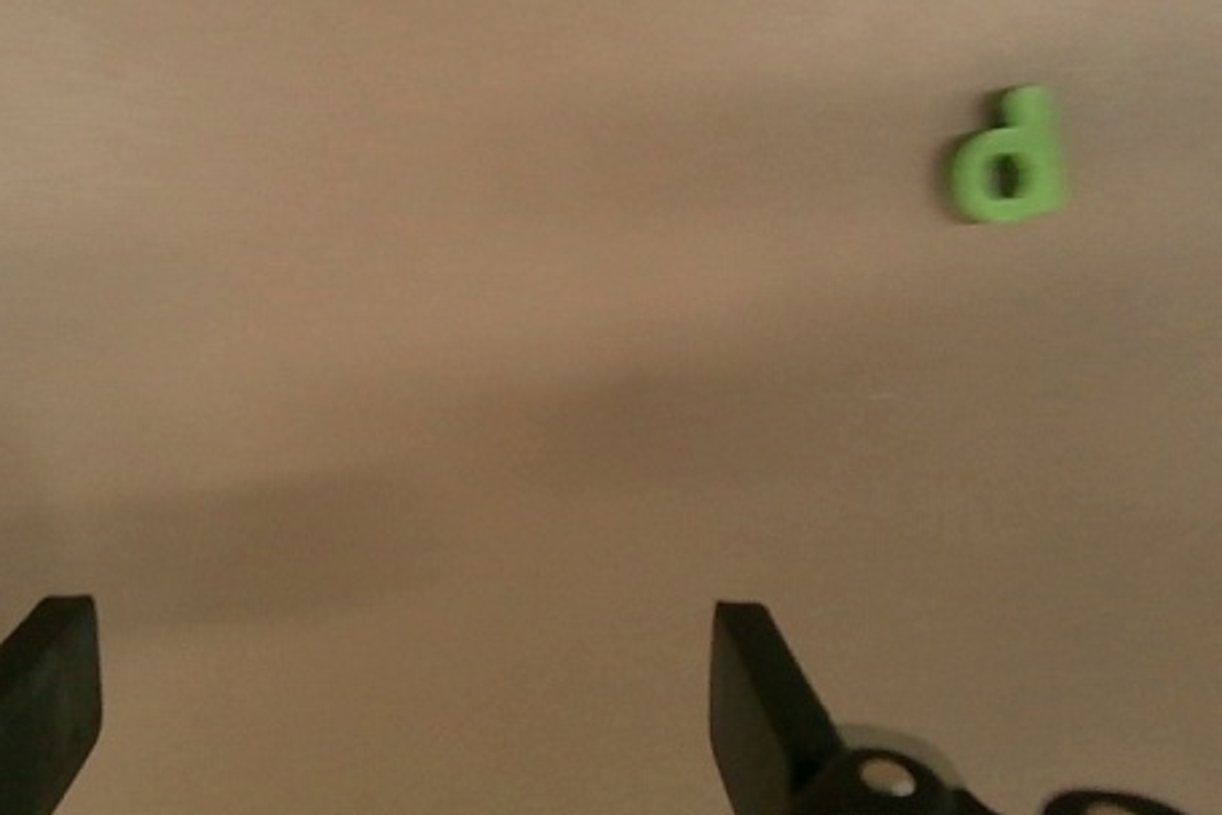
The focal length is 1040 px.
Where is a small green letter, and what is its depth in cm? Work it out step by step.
Position in the image: (1006, 172)
Edge pixels: (952, 164), (1058, 147)
Apparent size = √((1058 − 952)² + (164 − 147)²) = 107 px
Real size ≈ 2.7 cm
Depth = focal length × real size / apparent size = 1040 × 2.7 / 107 = 26.2 cm
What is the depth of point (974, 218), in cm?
26.6
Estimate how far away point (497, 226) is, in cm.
26.8
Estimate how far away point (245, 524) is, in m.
0.278
